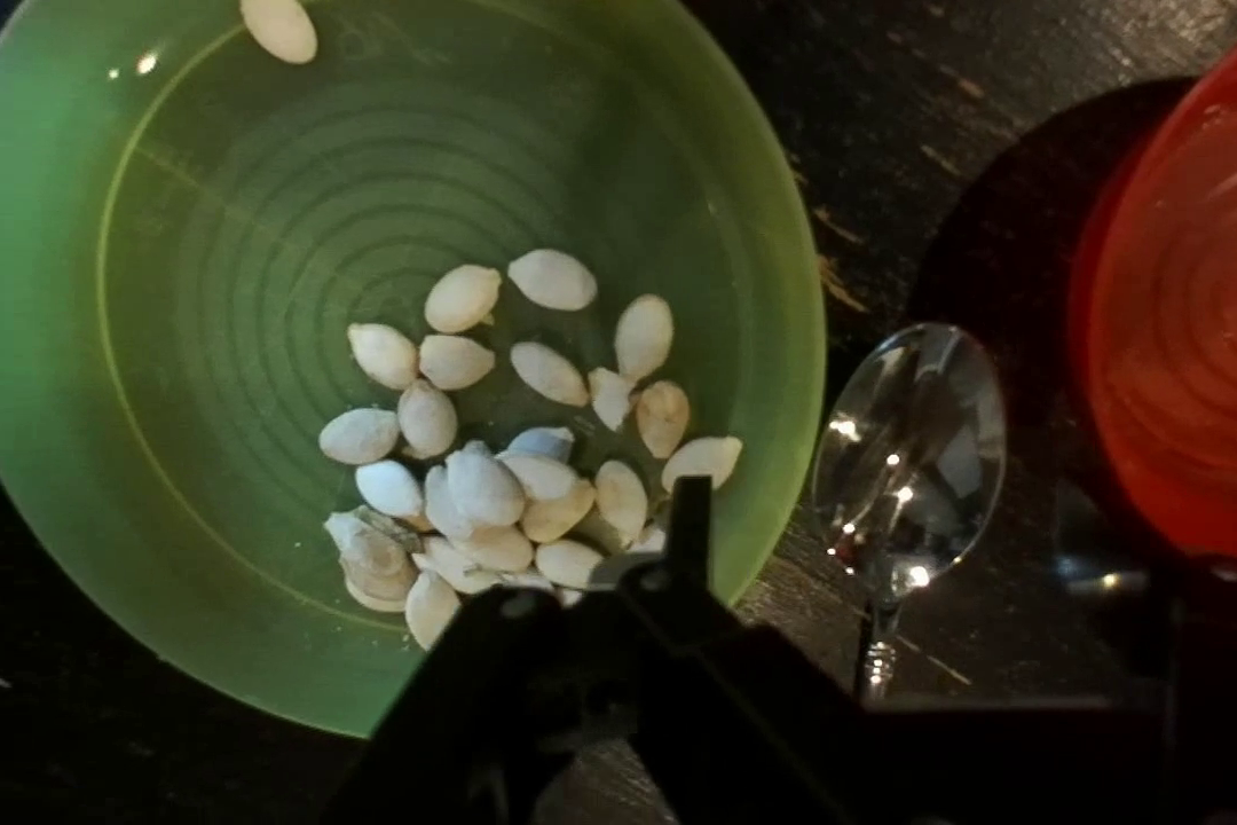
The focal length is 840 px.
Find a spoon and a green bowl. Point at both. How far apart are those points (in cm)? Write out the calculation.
Spoon: at (914, 454), depth: about 18.3 cm
Green bowl: at (247, 196), depth: about 18.9 cm
Difference in the image plane: about 16.0 cm
Depth difference = 18.9 - 18.3 = 0.6 cm
Straight-line distance = sqrt(difference in the image plane^2 + depth difference^2) = sqrt(16.0^2 + 0.6^2) = 16.0 cm
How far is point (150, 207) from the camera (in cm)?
18.9
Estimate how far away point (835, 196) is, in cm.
19.0
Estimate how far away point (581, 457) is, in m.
0.201
